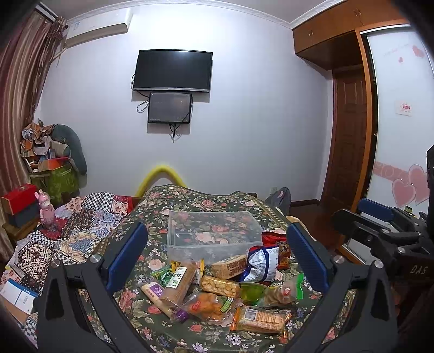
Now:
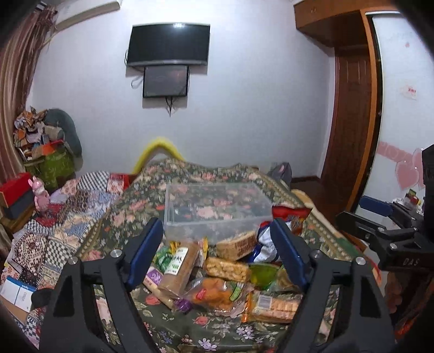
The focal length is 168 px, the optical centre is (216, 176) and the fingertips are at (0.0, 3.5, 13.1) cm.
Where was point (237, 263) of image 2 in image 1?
[228, 282]
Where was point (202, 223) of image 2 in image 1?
[200, 247]
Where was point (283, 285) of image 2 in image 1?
[269, 301]
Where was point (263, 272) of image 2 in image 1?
[252, 290]
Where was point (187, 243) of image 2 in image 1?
[186, 264]
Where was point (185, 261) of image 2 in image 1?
[183, 277]
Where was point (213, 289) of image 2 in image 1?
[207, 302]
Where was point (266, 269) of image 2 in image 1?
[254, 287]
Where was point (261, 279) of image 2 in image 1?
[250, 296]
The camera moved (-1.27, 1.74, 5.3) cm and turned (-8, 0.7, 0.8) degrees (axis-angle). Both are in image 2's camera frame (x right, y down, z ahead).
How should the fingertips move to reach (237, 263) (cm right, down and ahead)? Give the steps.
Same point in image 1: (228, 282)
Lens distortion: too large to triangulate
Depth ≈ 26.1 cm
Right of the camera ≈ 3.6 cm
Down from the camera ≈ 15.2 cm
Offset = (right, down, depth) − fingertips = (3.6, 15.2, 26.1) − (0.0, 3.5, 13.1) = (3.6, 11.7, 13.0) cm
Between the fingers? no
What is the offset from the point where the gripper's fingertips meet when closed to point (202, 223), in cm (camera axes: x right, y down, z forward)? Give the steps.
Same point in image 1: (200, 247)
Lens distortion: small
Corrected for the turn = (200, 247) rotated by (8, -0.7, -0.8) degrees = (200, 221)
Shift in x = 200 − 202 = -2 px, too small to triangulate
Depth ≈ 32.5 cm
Right of the camera ≈ -2.9 cm
Down from the camera ≈ 9.5 cm
Offset = (right, down, depth) − fingertips = (-2.9, 9.5, 32.5) − (0.0, 3.5, 13.1) = (-2.9, 6.0, 19.4) cm
Between the fingers? no
